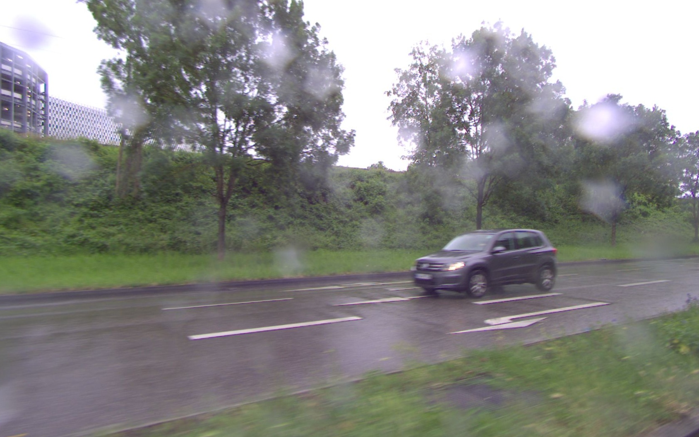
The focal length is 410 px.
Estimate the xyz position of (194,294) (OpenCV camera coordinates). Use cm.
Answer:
(-451, 213, 1178)

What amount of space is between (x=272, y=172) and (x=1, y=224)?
38.0 feet

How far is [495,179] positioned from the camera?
21703mm

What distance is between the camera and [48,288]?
9.91 metres

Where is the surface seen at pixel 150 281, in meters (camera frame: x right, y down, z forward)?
(-5.50, 1.66, 11.11)

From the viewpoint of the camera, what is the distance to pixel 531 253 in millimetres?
10768

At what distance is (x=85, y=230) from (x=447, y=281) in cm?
1480

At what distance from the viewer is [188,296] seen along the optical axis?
11730mm

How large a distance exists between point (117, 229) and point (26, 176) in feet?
20.8

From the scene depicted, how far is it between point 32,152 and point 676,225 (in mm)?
61615

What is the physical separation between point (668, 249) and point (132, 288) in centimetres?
3212

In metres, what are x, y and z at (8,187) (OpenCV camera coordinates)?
(-15.57, -1.34, 18.33)

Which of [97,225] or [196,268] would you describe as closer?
[196,268]

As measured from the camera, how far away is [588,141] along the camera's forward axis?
2999cm

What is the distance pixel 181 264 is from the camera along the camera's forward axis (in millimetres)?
14276

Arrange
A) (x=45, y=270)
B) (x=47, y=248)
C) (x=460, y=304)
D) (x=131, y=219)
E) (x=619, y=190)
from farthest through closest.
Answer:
(x=619, y=190), (x=131, y=219), (x=47, y=248), (x=45, y=270), (x=460, y=304)

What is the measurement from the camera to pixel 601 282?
11205 mm

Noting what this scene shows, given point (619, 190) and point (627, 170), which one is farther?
point (619, 190)

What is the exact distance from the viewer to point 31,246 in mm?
14912

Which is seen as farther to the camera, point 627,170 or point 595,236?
point 595,236

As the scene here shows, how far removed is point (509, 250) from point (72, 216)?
17.8 meters

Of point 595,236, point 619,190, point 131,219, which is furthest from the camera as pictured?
point 595,236

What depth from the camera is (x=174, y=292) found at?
11401mm
